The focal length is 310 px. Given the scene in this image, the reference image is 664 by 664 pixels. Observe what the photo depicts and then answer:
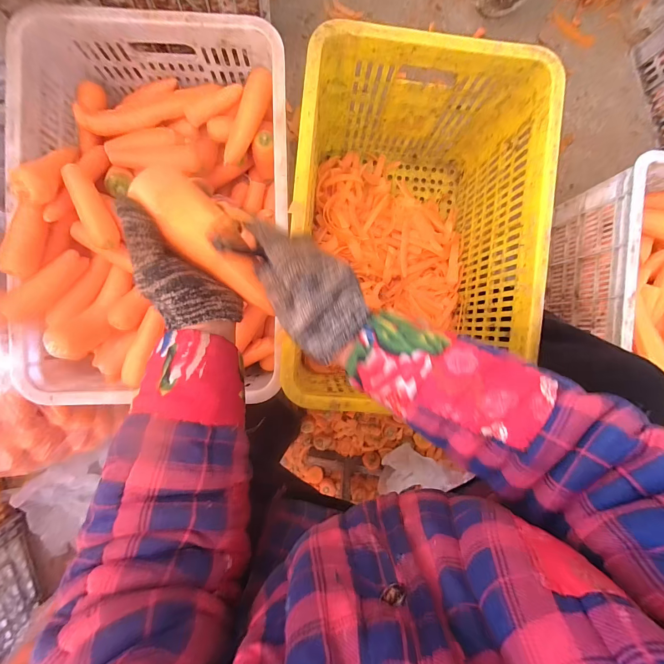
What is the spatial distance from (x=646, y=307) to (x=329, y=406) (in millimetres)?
554

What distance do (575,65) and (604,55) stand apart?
76mm

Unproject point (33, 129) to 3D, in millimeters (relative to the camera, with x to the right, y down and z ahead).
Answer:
(-420, -285, 443)

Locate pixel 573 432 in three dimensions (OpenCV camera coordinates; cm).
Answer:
(15.5, 6.4, 20.2)

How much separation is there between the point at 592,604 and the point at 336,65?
0.64 m

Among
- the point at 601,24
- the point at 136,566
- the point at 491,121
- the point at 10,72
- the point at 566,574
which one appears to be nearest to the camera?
the point at 566,574

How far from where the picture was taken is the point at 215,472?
0.797 ft

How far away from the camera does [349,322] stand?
258 millimetres

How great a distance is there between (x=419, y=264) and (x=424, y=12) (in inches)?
24.29

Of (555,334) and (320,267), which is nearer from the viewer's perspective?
(320,267)

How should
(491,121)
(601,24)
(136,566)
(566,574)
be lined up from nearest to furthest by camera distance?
(566,574) < (136,566) < (491,121) < (601,24)

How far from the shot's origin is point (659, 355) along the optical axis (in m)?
0.51

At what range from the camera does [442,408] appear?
23.4 centimetres

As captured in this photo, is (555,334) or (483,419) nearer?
(483,419)

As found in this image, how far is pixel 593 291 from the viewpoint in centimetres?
55.7

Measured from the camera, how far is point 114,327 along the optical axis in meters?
0.43

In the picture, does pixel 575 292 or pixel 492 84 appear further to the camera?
pixel 575 292

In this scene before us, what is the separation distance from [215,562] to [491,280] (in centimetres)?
56.0

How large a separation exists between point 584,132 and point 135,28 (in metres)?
0.93

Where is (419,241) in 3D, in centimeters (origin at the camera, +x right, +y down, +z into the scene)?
(18.1, -18.8, 65.1)

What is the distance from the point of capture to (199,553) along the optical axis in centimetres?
22.9

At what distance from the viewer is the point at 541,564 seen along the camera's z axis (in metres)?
0.16

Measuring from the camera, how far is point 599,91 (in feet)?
2.47
